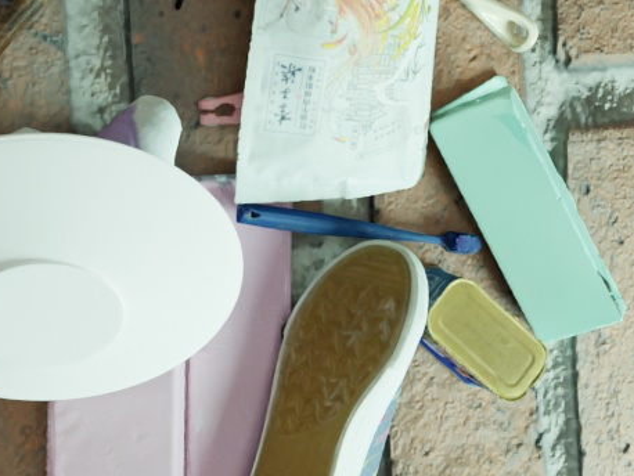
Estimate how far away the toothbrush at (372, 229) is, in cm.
87.5
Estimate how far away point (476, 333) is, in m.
0.863
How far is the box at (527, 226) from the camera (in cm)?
92.0
